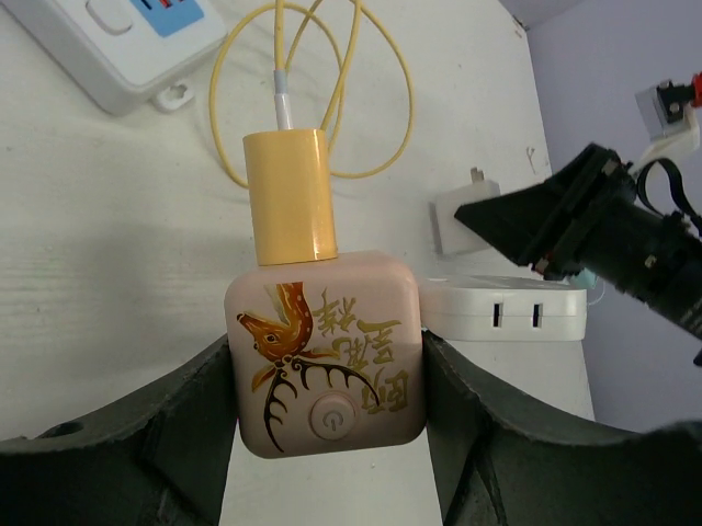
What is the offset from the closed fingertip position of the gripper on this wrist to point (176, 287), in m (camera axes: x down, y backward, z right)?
(-0.014, -0.065, -0.083)

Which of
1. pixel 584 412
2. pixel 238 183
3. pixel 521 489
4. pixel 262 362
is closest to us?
pixel 521 489

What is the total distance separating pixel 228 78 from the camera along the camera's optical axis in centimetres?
26.0

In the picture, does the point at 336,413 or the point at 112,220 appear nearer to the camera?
the point at 336,413

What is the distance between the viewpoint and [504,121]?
591 mm

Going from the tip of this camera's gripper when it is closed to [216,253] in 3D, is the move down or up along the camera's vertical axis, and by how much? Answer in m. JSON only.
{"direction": "up", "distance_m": 0.031}

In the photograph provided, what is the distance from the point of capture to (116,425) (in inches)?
2.93

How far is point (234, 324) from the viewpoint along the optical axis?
0.12 m

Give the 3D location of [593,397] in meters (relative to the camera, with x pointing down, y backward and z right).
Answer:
(0.220, -0.713, 0.397)

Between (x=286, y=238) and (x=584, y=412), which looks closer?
(x=286, y=238)

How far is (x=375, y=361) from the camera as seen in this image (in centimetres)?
12.1

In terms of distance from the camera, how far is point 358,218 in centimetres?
32.6

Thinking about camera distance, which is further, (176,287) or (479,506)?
(176,287)

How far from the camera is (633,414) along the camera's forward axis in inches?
26.60

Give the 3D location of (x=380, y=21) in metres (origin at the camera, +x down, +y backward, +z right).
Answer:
(-0.231, -0.399, 0.021)

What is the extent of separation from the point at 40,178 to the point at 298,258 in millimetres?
131

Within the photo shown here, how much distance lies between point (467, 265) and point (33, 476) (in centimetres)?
41.8

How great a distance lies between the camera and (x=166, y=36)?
7.84 inches

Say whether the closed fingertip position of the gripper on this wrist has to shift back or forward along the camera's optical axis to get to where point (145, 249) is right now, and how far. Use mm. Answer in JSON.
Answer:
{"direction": "forward", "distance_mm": 57}

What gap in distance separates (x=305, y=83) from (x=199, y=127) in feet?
0.34

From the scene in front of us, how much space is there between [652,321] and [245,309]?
74.0 centimetres

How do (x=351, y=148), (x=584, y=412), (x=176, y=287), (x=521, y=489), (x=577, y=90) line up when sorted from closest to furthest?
(x=521, y=489) → (x=176, y=287) → (x=351, y=148) → (x=584, y=412) → (x=577, y=90)

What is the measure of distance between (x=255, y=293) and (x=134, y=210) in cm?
12.1

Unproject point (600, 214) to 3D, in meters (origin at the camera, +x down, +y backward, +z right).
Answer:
(-0.036, -0.293, 0.168)

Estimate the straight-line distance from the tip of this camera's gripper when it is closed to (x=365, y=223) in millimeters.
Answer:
192

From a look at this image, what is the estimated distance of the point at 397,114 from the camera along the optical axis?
15.43 inches

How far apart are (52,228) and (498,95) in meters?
0.57
